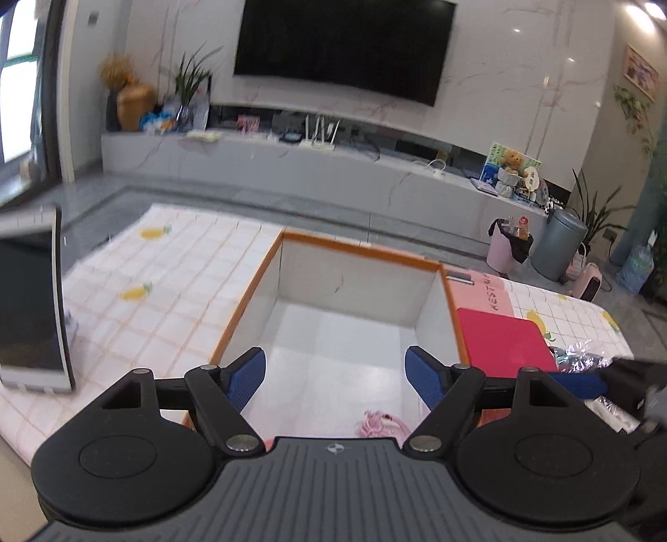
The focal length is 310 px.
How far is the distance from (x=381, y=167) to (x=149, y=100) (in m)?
1.611

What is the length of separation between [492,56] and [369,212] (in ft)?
4.055

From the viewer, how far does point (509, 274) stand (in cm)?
148.3

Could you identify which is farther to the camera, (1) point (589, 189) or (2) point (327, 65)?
(1) point (589, 189)

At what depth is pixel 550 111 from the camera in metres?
1.387

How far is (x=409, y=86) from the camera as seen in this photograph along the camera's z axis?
142.2cm

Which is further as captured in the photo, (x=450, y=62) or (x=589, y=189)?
(x=589, y=189)

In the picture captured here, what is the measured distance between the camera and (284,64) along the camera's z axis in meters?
1.424

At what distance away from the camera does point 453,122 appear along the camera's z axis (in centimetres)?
157.8

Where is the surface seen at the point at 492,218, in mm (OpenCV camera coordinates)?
(908, -348, 1620)

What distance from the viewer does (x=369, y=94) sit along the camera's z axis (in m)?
1.557

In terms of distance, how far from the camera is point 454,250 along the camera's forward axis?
5.109ft

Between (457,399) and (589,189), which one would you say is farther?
(589,189)

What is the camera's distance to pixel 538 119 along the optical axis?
1443 mm

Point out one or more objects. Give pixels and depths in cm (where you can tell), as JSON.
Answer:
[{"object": "tablet", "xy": [29, 308]}, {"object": "pink lacy pouch", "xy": [381, 421], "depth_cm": 29.1}, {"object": "red lid", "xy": [504, 340], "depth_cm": 28.1}, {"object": "checked tablecloth", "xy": [166, 275], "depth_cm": 43.2}]

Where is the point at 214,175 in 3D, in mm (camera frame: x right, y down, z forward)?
(-729, -616, 1705)

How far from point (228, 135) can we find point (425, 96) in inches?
45.07

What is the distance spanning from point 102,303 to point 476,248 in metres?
1.727
